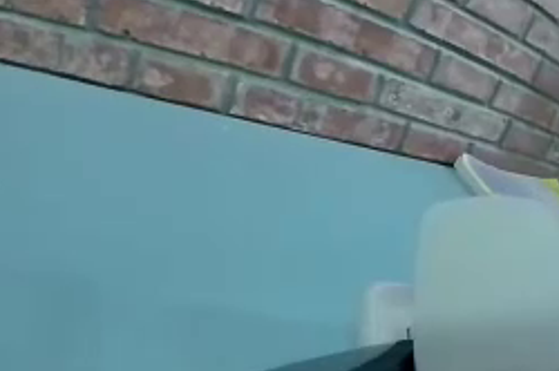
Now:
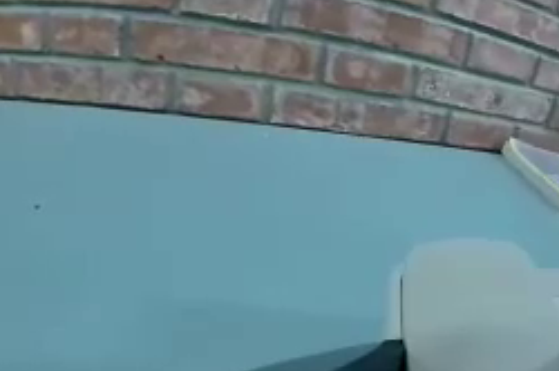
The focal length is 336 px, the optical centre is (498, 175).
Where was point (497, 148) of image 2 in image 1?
[449, 162]
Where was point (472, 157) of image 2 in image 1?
[425, 168]
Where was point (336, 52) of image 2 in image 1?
[306, 51]
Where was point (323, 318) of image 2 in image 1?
[284, 321]
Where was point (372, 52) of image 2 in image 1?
[341, 56]
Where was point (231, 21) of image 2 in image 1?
[204, 6]
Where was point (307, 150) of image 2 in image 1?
[266, 148]
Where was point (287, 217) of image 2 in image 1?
[246, 217]
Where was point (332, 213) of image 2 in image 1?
[290, 216]
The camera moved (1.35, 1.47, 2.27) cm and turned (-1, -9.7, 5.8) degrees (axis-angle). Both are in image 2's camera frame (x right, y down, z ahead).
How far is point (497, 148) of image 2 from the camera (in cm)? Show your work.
Same point in image 1: (449, 162)
Lens distortion: small
Corrected for the turn = (449, 162) rotated by (1, 9.7, -5.8) degrees = (505, 158)
Shift in y = 158 - 148 = 10 px
Pixels from centre = 158 - 175 = -17 px
Depth = (focal length * move down - pixels from centre * move ahead) / shift = (336 * 1.47 - (-17) * 2.27) / 10 = (493.92 - (-38.59)) / 10 = 532.51 / 10 = 53.3 cm
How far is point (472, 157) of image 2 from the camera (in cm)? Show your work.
Same point in image 1: (425, 168)
Lens distortion: small
Corrected for the turn = (425, 168) rotated by (1, 9.7, -5.8) degrees = (482, 167)
Shift in x = 482 - 472 = 10 px
Pixels from centre = 482 - 498 = -16 px
Depth = (focal length * move right - pixels from centre * move ahead) / shift = (336 * 1.35 - (-16) * 2.27) / 10 = (453.6 - (-36.32)) / 10 = 489.92 / 10 = 49.0 cm
